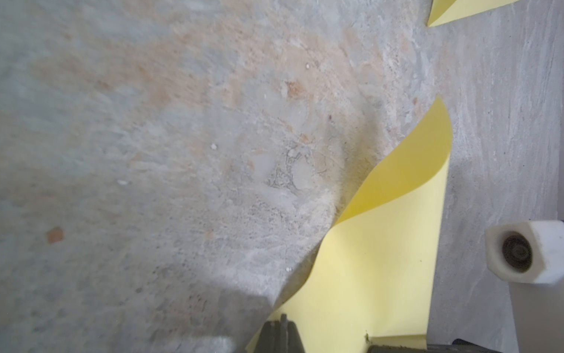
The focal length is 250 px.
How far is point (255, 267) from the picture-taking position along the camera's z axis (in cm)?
8.8

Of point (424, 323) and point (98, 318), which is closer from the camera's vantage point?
point (98, 318)

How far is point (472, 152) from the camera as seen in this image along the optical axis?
202 millimetres

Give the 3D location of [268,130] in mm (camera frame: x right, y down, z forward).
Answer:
(-5, -16, 93)

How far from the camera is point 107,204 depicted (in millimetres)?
65

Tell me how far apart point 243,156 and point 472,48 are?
0.209 m

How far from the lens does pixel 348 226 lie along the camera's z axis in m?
0.106

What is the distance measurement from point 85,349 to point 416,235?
11.9cm

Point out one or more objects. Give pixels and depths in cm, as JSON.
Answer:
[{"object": "paper", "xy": [379, 263], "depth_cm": 10.9}]

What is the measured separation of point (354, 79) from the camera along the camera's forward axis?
11.9 centimetres

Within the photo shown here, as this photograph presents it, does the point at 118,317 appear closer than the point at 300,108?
Yes

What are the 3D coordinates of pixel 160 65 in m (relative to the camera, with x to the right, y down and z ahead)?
(-0.034, -0.029, 0.071)

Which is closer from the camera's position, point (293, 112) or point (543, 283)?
point (293, 112)

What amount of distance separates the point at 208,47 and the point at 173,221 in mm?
51

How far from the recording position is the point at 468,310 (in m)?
0.203

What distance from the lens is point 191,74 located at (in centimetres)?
7.6

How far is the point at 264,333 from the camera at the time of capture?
0.085 m

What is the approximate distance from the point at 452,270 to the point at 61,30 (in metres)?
0.241
